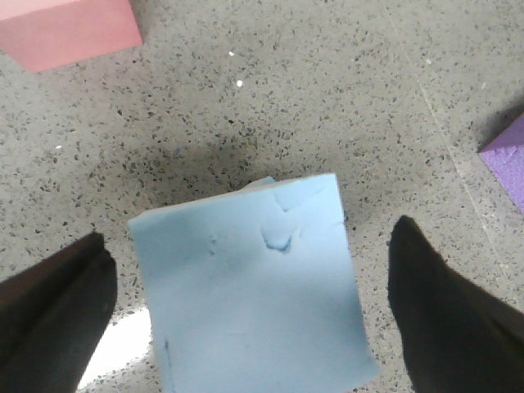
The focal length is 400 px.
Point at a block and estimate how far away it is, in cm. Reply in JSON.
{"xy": [251, 295], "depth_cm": 10.9}
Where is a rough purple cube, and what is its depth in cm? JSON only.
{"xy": [503, 155], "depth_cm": 24.1}
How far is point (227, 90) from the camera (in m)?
0.23
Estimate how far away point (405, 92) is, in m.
0.25
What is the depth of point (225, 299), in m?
0.11
